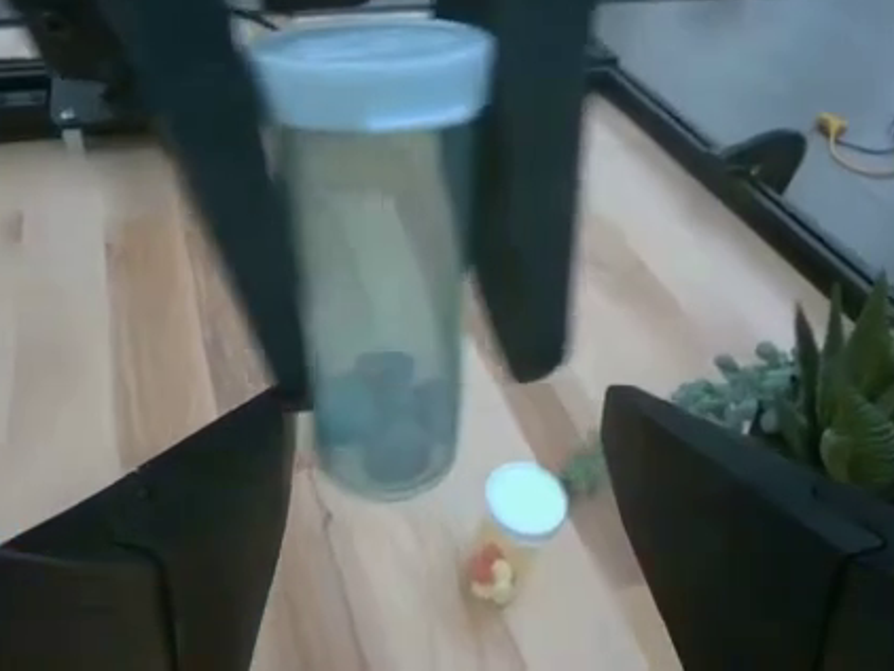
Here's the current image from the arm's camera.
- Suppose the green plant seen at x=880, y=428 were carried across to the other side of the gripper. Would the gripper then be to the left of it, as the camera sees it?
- no
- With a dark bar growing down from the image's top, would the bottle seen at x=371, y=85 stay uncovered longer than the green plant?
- no
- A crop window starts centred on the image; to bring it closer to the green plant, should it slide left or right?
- right
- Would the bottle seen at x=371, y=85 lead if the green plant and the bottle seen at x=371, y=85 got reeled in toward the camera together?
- yes
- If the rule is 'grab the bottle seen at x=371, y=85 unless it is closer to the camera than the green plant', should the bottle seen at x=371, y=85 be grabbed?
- no
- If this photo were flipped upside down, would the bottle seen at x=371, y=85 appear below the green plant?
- yes
